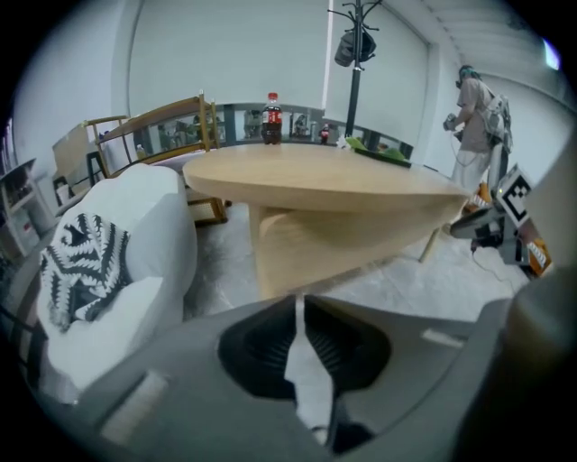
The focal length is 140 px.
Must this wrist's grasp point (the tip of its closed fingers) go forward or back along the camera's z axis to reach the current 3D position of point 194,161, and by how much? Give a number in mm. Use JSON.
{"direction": "forward", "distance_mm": 50}

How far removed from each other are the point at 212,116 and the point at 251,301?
931 mm

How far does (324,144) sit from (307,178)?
1.234 meters

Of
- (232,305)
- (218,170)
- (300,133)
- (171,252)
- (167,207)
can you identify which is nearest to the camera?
(218,170)

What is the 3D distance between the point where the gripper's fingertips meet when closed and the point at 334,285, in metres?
0.446

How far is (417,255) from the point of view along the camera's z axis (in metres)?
0.615

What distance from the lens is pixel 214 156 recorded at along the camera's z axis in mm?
191

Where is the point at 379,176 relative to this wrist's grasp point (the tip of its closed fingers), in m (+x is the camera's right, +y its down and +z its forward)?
(0.081, -0.105, 0.013)

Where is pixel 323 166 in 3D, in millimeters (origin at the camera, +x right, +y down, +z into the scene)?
(31, -61, 132)

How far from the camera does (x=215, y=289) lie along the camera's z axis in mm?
437

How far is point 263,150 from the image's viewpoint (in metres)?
0.245

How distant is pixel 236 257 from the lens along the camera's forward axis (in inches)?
22.45

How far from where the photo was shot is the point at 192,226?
339 millimetres

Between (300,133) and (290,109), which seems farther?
(300,133)

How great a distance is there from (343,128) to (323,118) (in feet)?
1.231

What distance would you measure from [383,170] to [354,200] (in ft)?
0.428

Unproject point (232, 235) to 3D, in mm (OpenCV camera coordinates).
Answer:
(-326, 54, 690)

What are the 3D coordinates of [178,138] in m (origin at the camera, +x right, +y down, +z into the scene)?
(-1.034, -0.786, 0.878)

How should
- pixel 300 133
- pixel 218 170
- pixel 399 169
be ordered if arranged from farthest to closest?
pixel 300 133, pixel 399 169, pixel 218 170

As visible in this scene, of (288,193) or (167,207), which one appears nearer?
(288,193)

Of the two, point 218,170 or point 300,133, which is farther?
point 300,133

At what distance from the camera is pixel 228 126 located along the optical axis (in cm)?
90.8

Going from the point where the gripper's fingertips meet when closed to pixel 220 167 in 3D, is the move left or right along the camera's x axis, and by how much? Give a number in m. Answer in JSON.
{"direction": "left", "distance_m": 0.079}

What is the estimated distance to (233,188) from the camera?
82mm

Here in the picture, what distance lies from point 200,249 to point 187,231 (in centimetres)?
34.4

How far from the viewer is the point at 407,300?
41.8 cm

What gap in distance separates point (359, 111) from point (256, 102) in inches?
39.30
